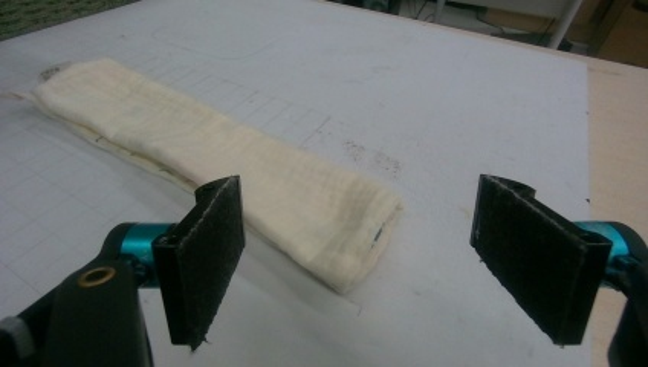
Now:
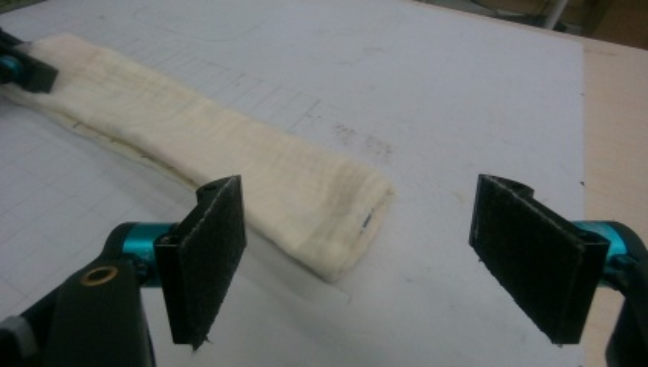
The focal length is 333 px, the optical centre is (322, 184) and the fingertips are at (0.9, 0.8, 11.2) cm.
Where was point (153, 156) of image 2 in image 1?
[172, 170]
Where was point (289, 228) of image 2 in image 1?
[303, 241]
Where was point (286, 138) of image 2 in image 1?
[298, 153]
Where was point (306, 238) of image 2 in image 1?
[319, 251]
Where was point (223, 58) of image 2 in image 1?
[237, 76]
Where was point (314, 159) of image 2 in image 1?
[325, 175]
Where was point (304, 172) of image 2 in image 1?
[317, 187]
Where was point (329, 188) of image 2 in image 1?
[341, 203]
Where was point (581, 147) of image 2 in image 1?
[586, 165]
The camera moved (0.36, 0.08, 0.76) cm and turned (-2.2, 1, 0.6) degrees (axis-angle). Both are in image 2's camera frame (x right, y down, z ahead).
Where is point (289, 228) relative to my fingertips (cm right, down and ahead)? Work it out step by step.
Match in image 1: (303, 241)
Lens distortion: small
With the camera's turn undone = (303, 241) rotated by (2.2, -1, -0.6) degrees = (298, 228)
Shift in x = 298 - 289 = 9 px, too small to triangulate
Depth ≈ 17.7 cm
Right of the camera = (x - centre x) · depth / focal length = (289 - 322) · 17.7 / 333 = -1.8 cm
Down from the camera = (y - centre y) · depth / focal length = (228 - 184) · 17.7 / 333 = 2.3 cm
From the fingertips = (right, down, depth) - fingertips = (-1.8, 2.3, 17.7) - (0.9, 0.8, 11.2) = (-2.7, 1.5, 6.5) cm
Would the fingertips close on that exact spot? no
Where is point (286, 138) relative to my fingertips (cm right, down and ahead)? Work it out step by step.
Match in image 1: (298, 153)
Lens distortion: small
With the camera's turn undone = (298, 153) rotated by (2.2, -1, -0.6) degrees = (292, 140)
Shift in x = 292 - 286 = 6 px, too small to triangulate
Depth ≈ 21.2 cm
Right of the camera = (x - centre x) · depth / focal length = (286 - 322) · 21.2 / 333 = -2.3 cm
Down from the camera = (y - centre y) · depth / focal length = (138 - 184) · 21.2 / 333 = -2.9 cm
From the fingertips = (right, down, depth) - fingertips = (-2.3, -2.9, 21.2) - (0.9, 0.8, 11.2) = (-3.2, -3.7, 10.0) cm
Would the fingertips close on that exact spot? no
